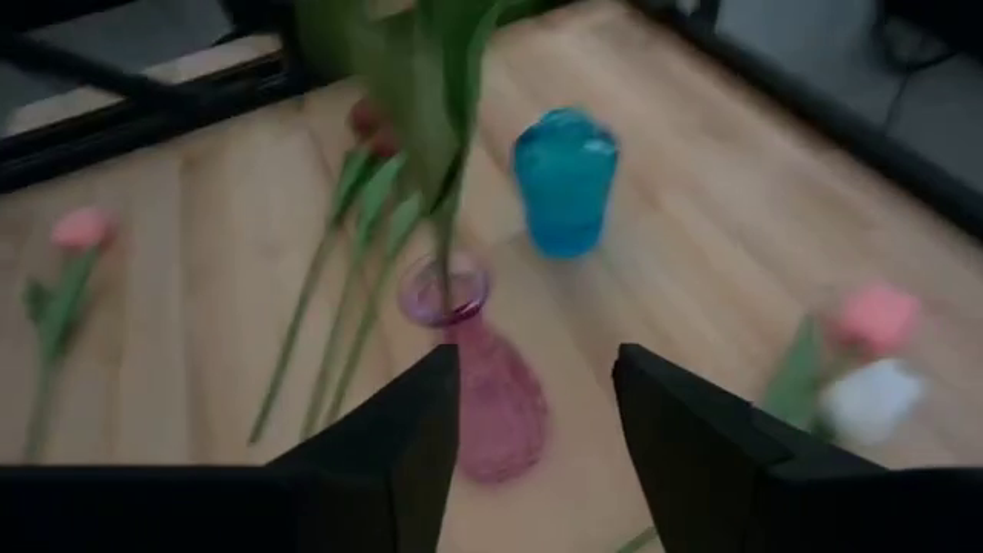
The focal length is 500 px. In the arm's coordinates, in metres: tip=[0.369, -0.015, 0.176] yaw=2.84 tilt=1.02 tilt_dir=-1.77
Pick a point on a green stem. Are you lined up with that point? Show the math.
Green stem: pixel (326, 245)
Going straight down, the gripper lands at: (576, 535)
Offset right in the picture ≈ -0.180 m
Offset up in the picture ≈ 0.214 m
Picture right, in the arm's axes = (cos(yaw), sin(yaw)) = (cos(2.84), sin(2.84)) = (-0.955, 0.297)
Picture up, in the arm's axes = (-sin(yaw), cos(yaw)) = (-0.297, -0.955)
Move = offset right × picture right + offset up × picture up = -0.180 × (-0.955, 0.297) + 0.214 × (-0.297, -0.955) = (0.108, -0.258) m
Goal = tip + move = (0.369, -0.015) + (0.108, -0.258) = (0.477, -0.273) m
Distance to move = √(0.108² + (-0.258)²) = 0.280 m
Lined up (within 0.02 m)? 0.280 ≥ 0.02, so no
